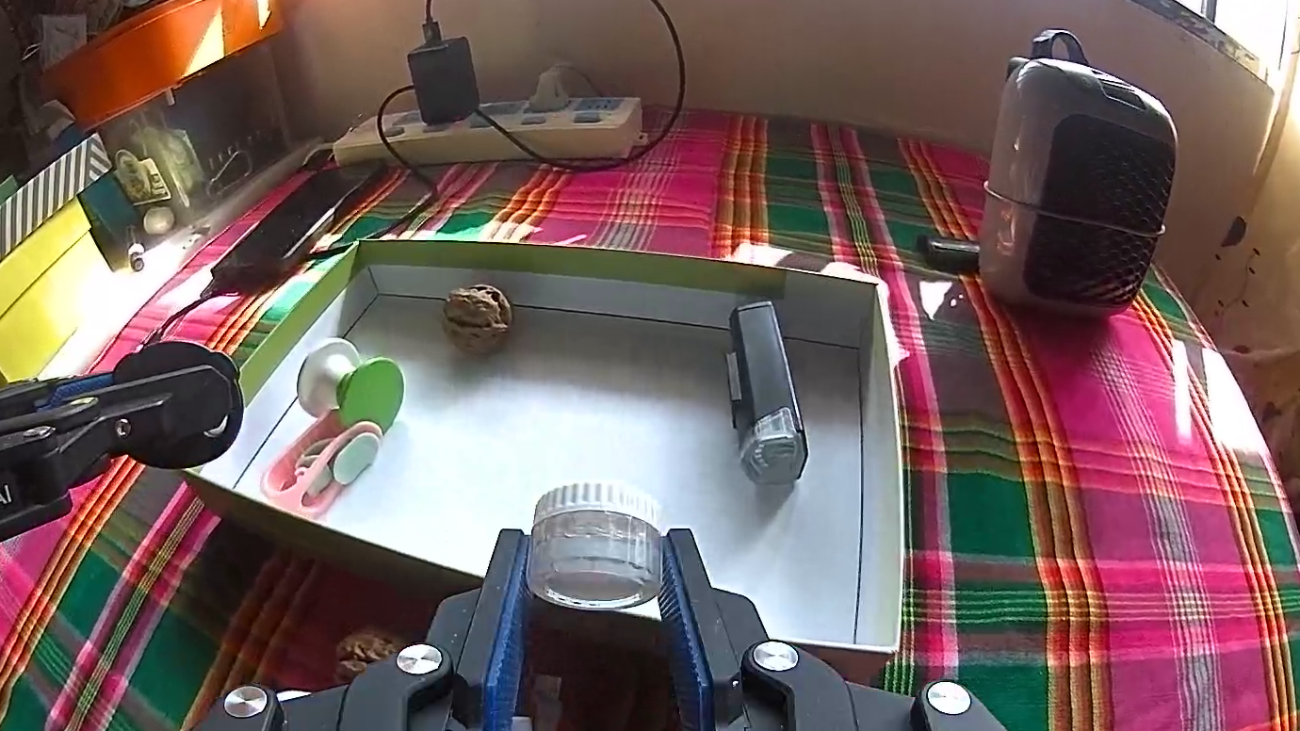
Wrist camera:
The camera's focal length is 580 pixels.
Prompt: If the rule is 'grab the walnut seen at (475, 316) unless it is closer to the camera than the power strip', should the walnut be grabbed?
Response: No.

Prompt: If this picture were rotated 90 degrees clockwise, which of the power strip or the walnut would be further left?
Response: The walnut.

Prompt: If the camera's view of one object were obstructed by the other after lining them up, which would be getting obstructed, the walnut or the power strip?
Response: The power strip.

